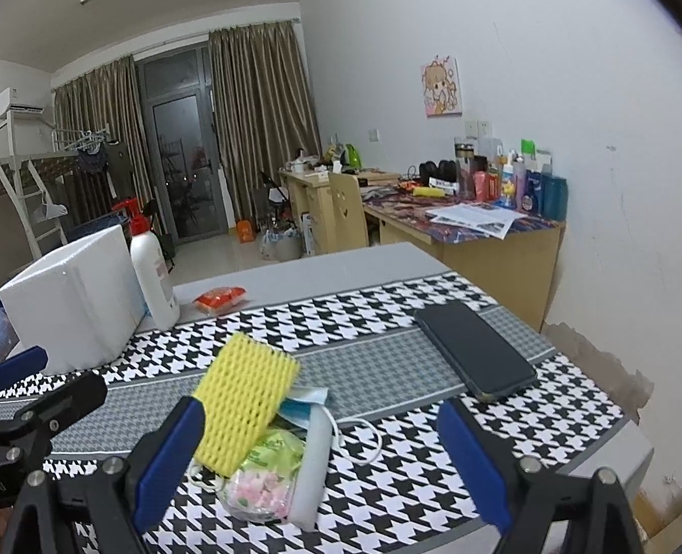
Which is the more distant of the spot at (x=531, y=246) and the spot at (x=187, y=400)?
the spot at (x=531, y=246)

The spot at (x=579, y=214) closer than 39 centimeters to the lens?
no

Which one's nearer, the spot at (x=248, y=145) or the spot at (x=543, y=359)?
the spot at (x=543, y=359)

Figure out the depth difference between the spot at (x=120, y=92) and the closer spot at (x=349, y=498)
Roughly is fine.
240 centimeters

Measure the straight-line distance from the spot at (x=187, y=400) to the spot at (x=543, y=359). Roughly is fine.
35 centimeters

